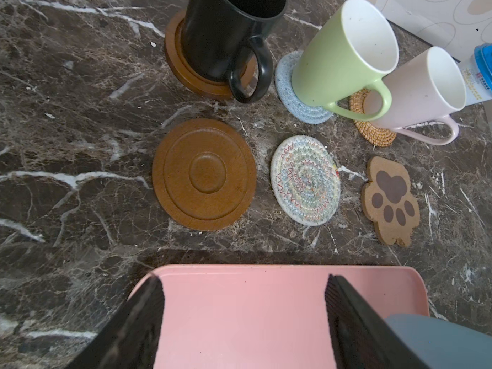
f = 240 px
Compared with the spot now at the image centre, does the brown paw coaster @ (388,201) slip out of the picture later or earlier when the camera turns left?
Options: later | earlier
earlier
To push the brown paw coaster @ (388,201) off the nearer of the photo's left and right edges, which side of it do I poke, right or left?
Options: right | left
left
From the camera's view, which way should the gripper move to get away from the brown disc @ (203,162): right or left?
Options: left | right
right
